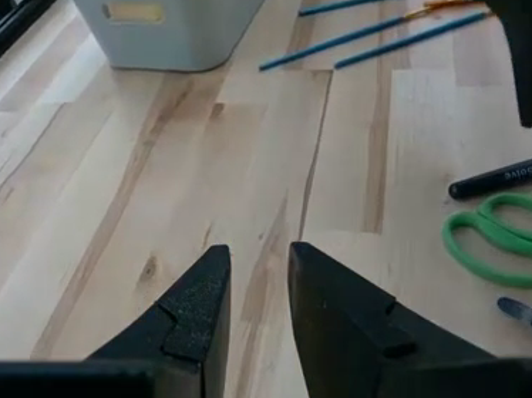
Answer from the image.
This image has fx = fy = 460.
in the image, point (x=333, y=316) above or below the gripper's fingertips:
below
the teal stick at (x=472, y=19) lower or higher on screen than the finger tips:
higher
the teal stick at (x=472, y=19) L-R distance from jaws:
20 centimetres right
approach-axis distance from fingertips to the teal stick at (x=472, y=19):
30 centimetres
